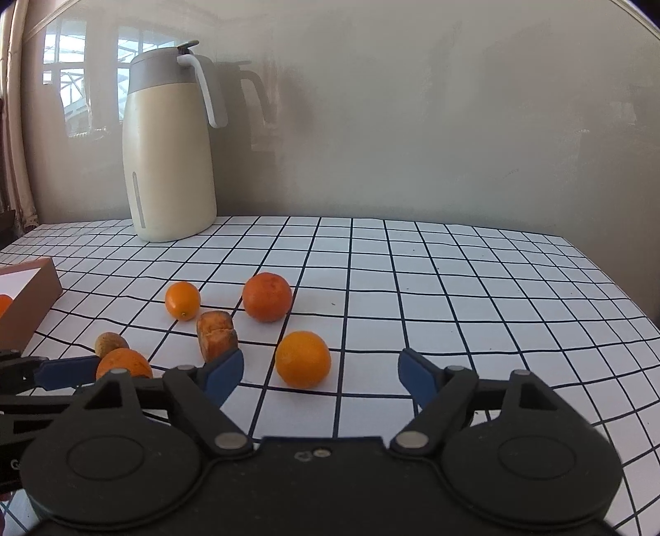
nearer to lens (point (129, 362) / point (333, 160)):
point (129, 362)
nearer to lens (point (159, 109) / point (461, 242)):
point (159, 109)
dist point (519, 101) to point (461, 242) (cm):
27
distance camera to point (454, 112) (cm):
39
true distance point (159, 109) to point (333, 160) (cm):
27
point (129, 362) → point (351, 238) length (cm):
30
